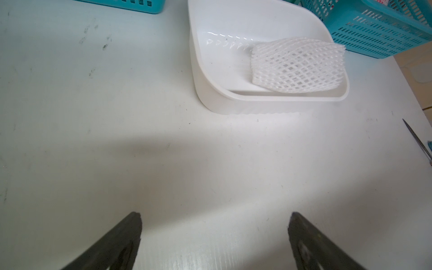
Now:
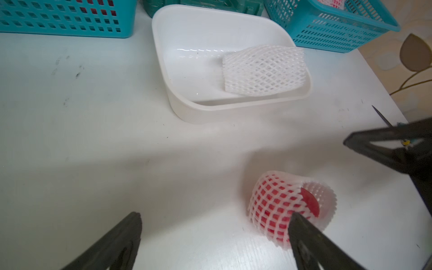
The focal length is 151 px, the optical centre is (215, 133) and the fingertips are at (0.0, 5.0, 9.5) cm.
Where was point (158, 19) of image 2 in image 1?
out of view
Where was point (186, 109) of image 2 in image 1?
[213, 95]
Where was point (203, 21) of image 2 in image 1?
[239, 4]
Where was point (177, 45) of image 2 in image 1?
[208, 28]
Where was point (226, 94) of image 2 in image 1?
[252, 86]
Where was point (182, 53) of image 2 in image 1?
[211, 37]
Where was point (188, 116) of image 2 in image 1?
[212, 104]
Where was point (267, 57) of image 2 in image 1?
[304, 50]
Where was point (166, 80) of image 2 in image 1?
[198, 60]
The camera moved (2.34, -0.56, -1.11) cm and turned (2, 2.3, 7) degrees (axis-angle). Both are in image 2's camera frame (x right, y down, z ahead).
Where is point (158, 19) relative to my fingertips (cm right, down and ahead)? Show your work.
Same point in image 1: out of view, so can't triangulate
Depth: about 19.5 cm
Right of the camera: about -7.3 cm
Down from the camera: about -13.9 cm
Offset = (right, down, depth) - fingertips = (-7.3, -13.9, 19.5) - (0.0, 5.0, 9.5) = (-7.3, -18.9, 10.0) cm
Would the fingertips close on that exact spot? no
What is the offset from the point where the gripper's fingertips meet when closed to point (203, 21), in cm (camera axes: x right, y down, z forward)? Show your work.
Same point in image 1: (239, 4)
Lens distortion: small, but non-square pixels can throw off triangulation
Depth: about 23.7 cm
Right of the camera: about -1.9 cm
Down from the camera: about -16.5 cm
Offset = (right, down, depth) - fingertips = (-1.9, -16.5, 23.7) - (0.0, 5.0, 9.5) = (-1.9, -21.5, 14.2) cm
Would the fingertips close on that exact spot? no
